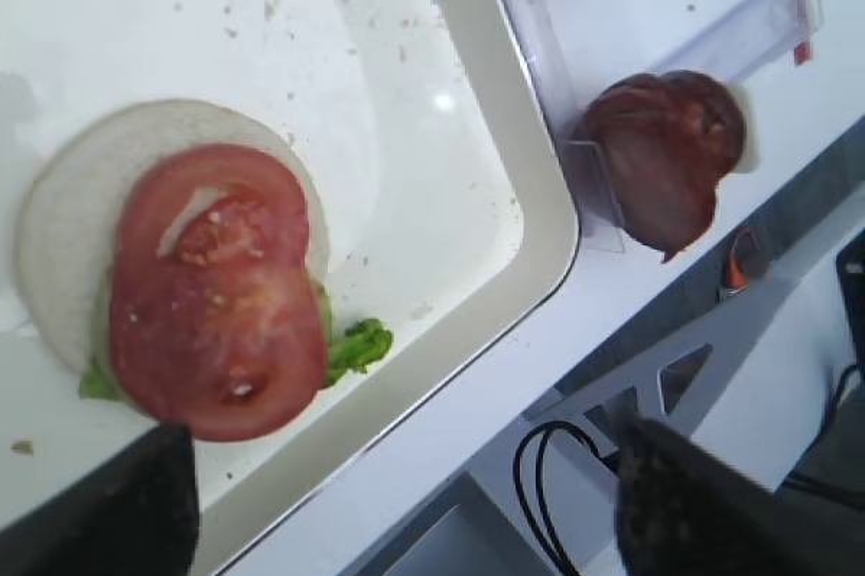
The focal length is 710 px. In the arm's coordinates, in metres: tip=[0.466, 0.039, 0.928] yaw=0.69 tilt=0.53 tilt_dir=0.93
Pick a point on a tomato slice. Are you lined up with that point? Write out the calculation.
Tomato slice: at (214, 290)
Where the gripper would land: (221, 321)
Offset right in the image ≈ -0.001 m
Offset up in the image ≈ 0.010 m
Image right, in the arm's axes = (cos(yaw), sin(yaw)) = (cos(0.69), sin(0.69)) = (0.771, 0.637)
Image up, in the arm's axes = (-sin(yaw), cos(yaw)) = (-0.637, 0.771)
Move = offset right × image right + offset up × image up = -0.001 × (0.771, 0.637) + 0.010 × (-0.637, 0.771) = (-0.007, 0.007) m
Target = tip + move = (0.466, 0.039) + (-0.007, 0.007) = (0.459, 0.046) m
Length of the move = √((-0.007)² + 0.007²) = 0.010 m
Lined up (within 0.02 m)? 0.010 < 0.02, so yes
